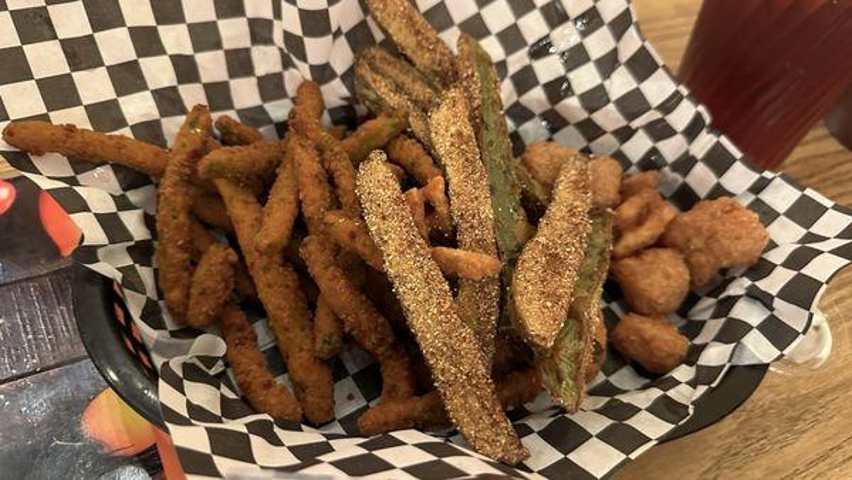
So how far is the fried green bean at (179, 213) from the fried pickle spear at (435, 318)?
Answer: 11.5cm
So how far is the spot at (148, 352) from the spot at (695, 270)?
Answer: 22.9cm
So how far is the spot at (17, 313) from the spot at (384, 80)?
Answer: 18.6cm
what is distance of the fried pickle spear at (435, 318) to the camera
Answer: 36.4cm
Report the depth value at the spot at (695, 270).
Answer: 44.5cm
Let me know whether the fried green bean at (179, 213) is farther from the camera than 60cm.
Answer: no
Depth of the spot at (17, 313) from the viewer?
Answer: 44.3cm
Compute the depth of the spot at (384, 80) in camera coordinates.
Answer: 44.6cm
